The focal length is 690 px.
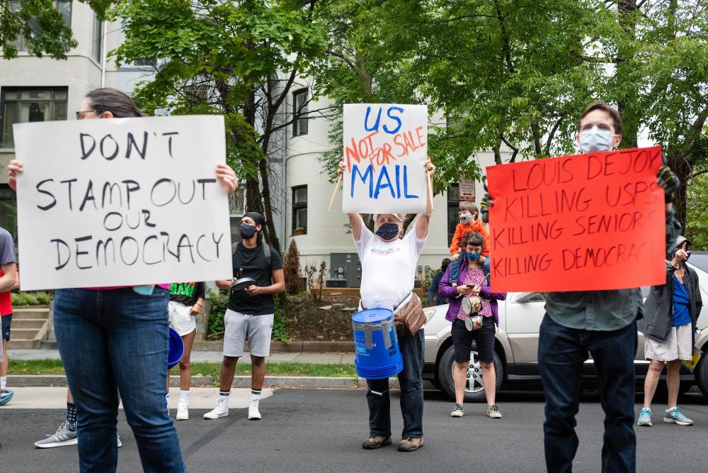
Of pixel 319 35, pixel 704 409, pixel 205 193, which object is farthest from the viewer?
pixel 319 35

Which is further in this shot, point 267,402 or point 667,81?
point 667,81

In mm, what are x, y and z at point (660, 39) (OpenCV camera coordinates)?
(5251, -3368, 11727)

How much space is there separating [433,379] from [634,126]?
6.06m

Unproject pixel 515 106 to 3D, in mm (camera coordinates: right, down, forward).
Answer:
(2608, -2100, 11047)

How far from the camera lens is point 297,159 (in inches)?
1045

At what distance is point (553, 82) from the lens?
11.0 m

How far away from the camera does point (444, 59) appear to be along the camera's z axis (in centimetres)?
1253

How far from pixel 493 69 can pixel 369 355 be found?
8.52 metres

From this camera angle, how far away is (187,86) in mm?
16641

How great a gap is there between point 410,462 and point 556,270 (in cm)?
232

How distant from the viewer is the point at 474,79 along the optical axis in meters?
12.5

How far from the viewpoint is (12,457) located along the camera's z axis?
17.7 ft

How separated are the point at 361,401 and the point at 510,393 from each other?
2.26 meters

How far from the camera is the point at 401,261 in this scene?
17.8 ft

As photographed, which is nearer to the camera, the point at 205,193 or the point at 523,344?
the point at 205,193

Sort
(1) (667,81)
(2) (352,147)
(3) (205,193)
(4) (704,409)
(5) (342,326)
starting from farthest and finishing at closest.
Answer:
(5) (342,326), (1) (667,81), (4) (704,409), (2) (352,147), (3) (205,193)

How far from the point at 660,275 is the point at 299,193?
78.1 ft

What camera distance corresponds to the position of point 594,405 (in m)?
8.34

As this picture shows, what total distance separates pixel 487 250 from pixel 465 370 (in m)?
1.36

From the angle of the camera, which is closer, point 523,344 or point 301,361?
point 523,344

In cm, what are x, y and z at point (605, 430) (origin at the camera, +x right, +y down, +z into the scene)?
(125, 96, 340)

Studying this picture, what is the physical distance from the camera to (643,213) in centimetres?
343
